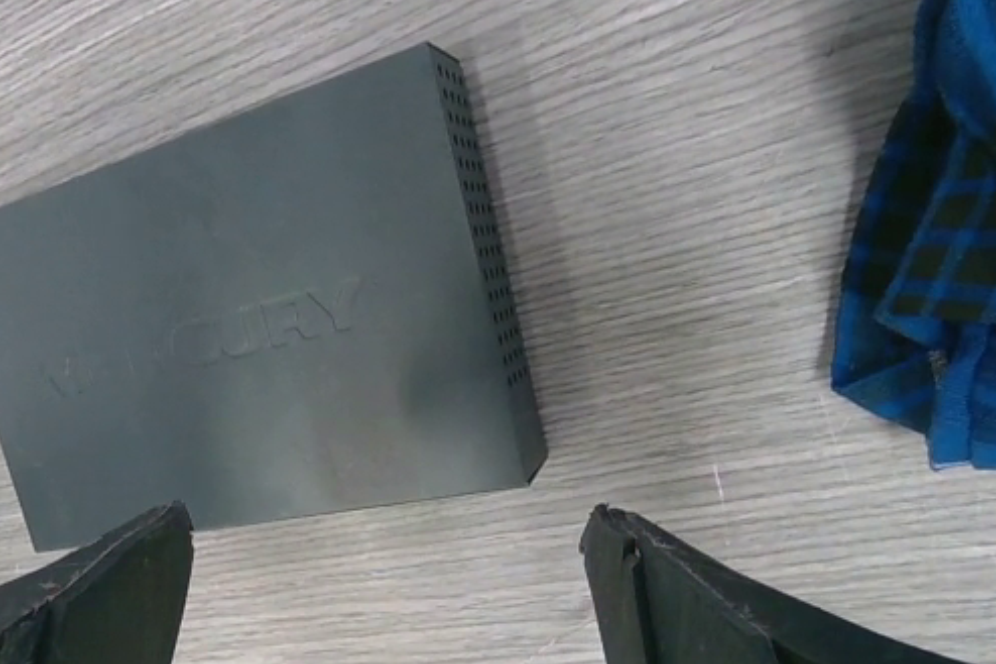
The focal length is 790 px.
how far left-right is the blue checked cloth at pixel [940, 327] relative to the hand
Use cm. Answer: 10 cm right
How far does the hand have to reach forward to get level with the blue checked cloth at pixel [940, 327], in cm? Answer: around 2 cm
